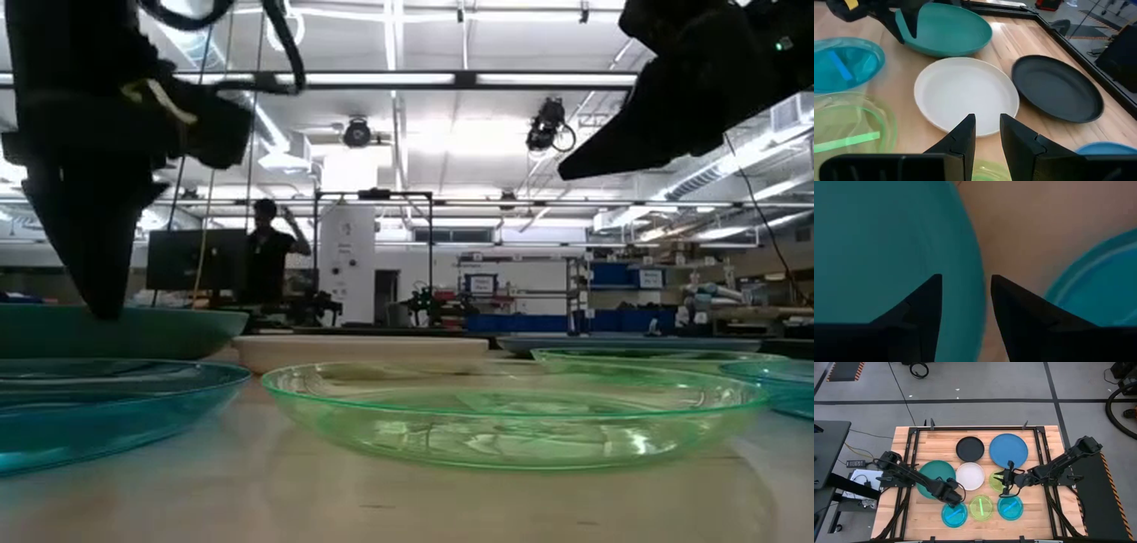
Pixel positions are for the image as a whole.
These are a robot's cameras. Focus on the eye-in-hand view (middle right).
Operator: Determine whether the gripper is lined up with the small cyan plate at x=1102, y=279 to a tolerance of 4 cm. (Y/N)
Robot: N.
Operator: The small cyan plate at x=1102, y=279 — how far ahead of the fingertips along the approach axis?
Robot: 2.0 cm.
